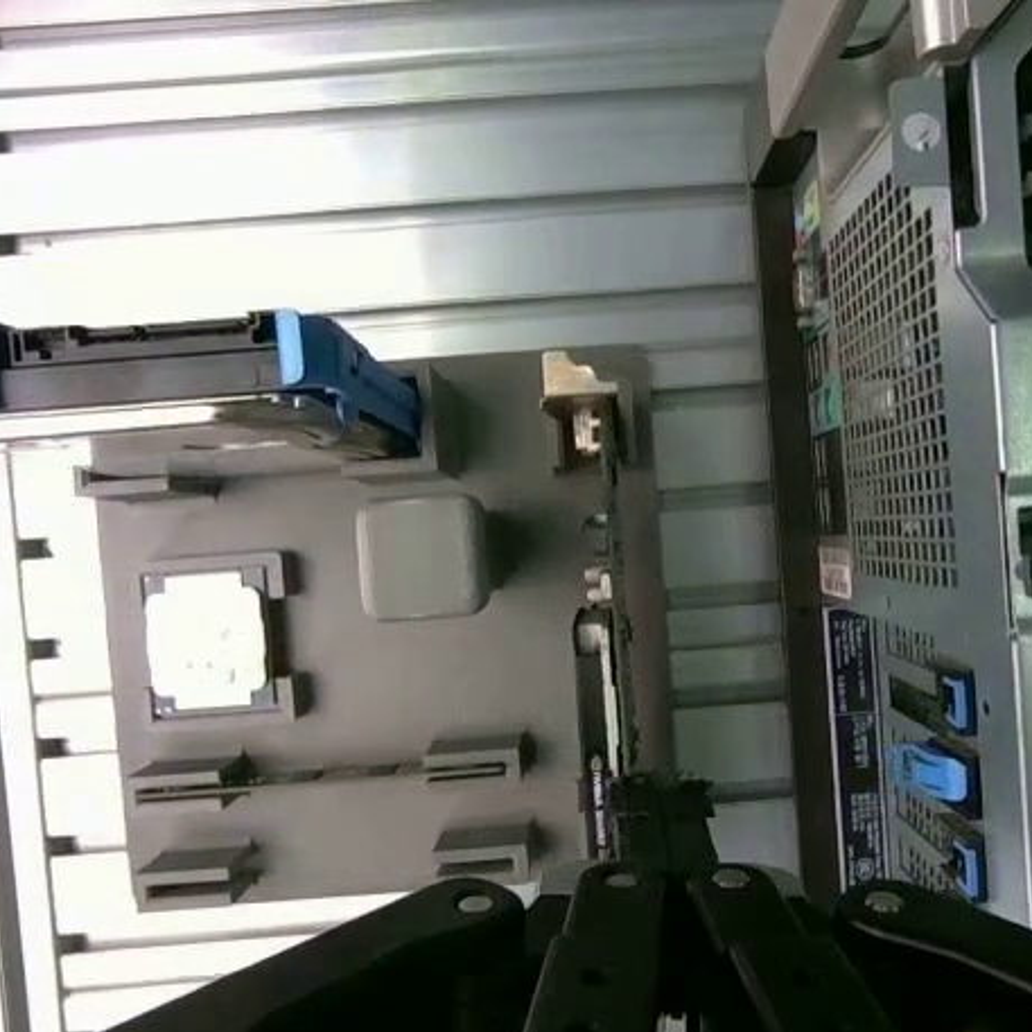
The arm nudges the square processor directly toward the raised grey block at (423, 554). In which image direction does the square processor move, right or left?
Right

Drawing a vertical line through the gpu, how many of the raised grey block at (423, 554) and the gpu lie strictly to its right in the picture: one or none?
None

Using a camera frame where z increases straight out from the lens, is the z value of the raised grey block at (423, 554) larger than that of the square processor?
No

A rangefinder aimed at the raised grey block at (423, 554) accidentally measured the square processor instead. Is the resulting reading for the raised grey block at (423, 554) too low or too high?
Too high

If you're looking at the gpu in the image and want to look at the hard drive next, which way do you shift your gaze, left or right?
Left

